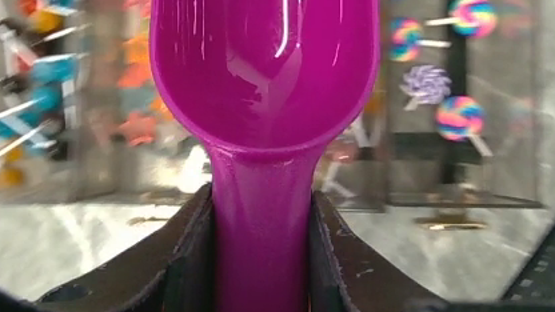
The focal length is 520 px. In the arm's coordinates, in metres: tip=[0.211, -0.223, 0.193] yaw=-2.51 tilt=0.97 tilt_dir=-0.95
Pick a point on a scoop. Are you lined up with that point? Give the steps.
Scoop: pixel (264, 31)
Spot straight below the gripper: (266, 200)
Offset right in the image ≈ -0.001 m
Offset up in the image ≈ 0.048 m
Image right, in the arm's axes = (cos(yaw), sin(yaw)) = (cos(-2.51), sin(-2.51)) = (-0.807, -0.590)
Image up, in the arm's axes = (-sin(yaw), cos(yaw)) = (0.590, -0.807)
Move = offset right · image right + offset up · image up = -0.001 · (-0.807, -0.590) + 0.048 · (0.590, -0.807) = (0.029, -0.038) m
Target = tip + move = (0.211, -0.223) + (0.029, -0.038) = (0.240, -0.261) m
Length of the move = √(0.029² + (-0.038)²) = 0.048 m
Lined up (within 0.02 m)? 0.048 ≥ 0.02, so no
